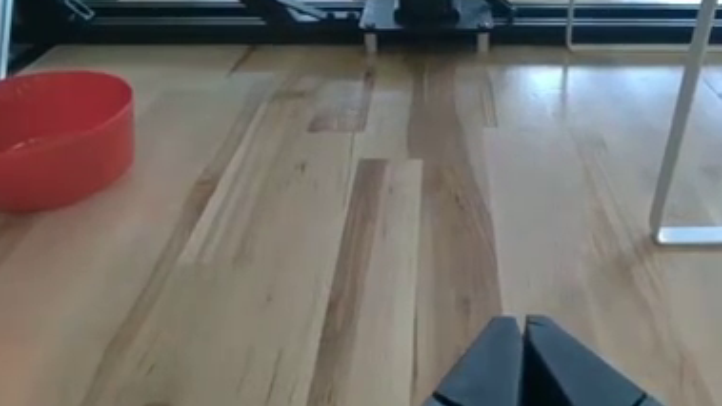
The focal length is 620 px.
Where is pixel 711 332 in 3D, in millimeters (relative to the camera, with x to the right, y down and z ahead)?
(168, 62, 273)

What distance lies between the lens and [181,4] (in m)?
0.69

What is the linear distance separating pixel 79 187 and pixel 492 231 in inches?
10.18

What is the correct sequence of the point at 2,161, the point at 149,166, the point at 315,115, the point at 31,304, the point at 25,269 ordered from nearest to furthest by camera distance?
the point at 31,304 → the point at 25,269 → the point at 2,161 → the point at 149,166 → the point at 315,115

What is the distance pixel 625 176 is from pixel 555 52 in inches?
8.92

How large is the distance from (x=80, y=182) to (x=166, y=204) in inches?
2.14

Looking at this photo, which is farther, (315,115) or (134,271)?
(315,115)

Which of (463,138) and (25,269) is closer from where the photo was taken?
(25,269)

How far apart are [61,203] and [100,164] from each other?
0.03 m

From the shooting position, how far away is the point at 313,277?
1.108ft

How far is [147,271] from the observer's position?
35.4 centimetres

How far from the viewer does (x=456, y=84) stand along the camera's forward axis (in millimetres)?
531

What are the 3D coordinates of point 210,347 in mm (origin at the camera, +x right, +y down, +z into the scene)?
(-69, 68, 302)

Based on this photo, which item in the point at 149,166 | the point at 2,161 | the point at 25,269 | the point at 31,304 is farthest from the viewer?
the point at 149,166

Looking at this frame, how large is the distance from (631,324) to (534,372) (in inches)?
9.02

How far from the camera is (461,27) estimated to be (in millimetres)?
581

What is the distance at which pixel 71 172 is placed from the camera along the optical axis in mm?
411

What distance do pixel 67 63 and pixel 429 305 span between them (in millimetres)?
463

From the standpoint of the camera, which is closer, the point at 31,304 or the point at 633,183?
the point at 31,304

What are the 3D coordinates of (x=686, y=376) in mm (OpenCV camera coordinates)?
(145, 77, 253)

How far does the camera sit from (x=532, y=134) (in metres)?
0.45

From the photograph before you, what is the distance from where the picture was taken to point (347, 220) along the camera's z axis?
1.244 ft

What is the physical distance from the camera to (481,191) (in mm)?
391
